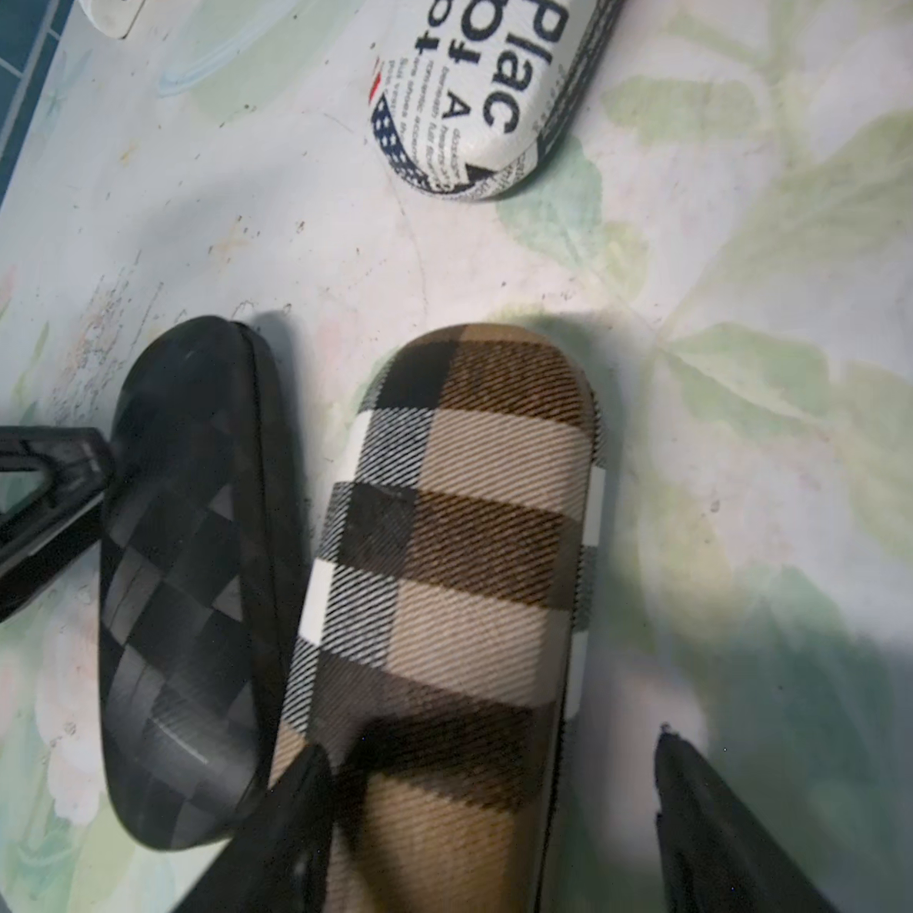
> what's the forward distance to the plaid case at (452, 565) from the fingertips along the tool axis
0.8 in
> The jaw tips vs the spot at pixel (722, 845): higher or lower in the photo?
higher
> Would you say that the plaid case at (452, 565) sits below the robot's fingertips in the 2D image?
no
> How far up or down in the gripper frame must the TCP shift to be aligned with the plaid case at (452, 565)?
1.0 in up
